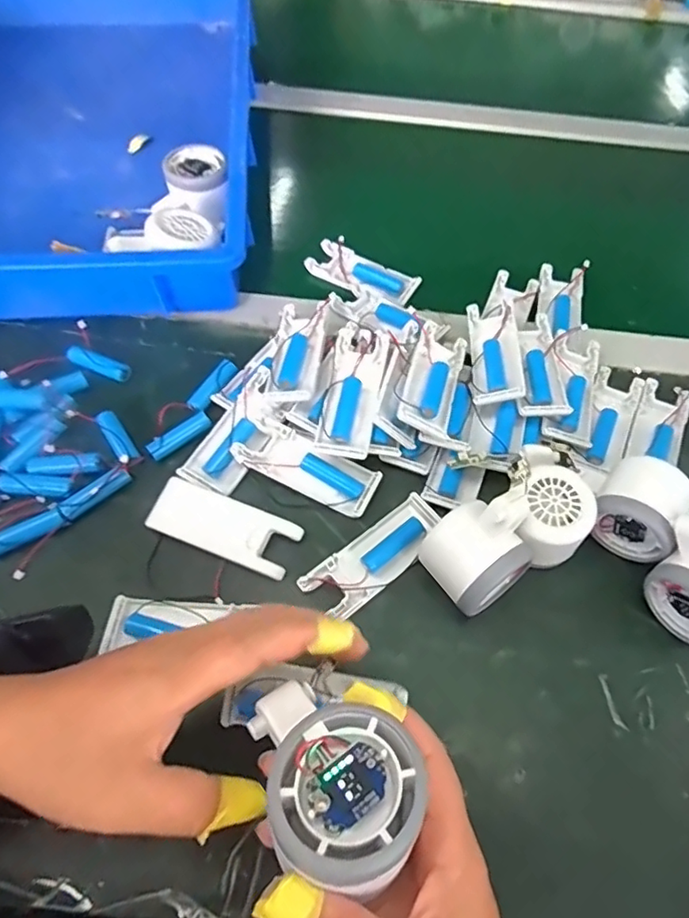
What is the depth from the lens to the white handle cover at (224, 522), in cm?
39.3
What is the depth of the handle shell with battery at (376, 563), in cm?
39.4
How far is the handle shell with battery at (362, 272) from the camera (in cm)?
53.5
